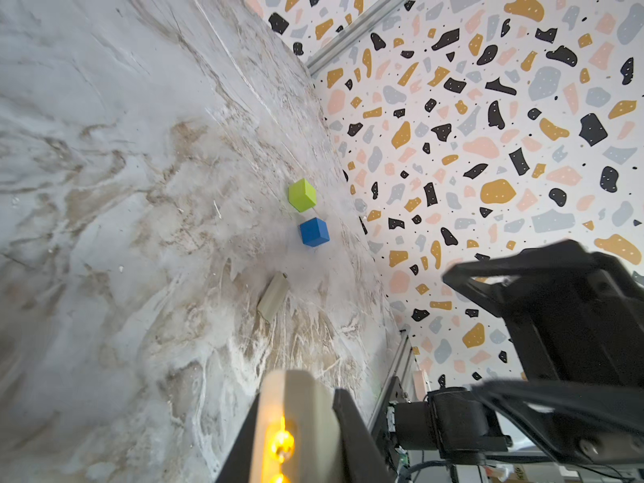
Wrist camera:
Query: What depth does the camera see the point at 29,356 at (millimeters)? Leave out the unit.
Result: 117
Query: What is the depth value of the point at 555,354 (millimeters)? Leave out the unit.
Result: 186
Query: Could you work out the distance between the point at 459,62 and the point at 485,47 (millimeters)? Leave out the unit.
Result: 52
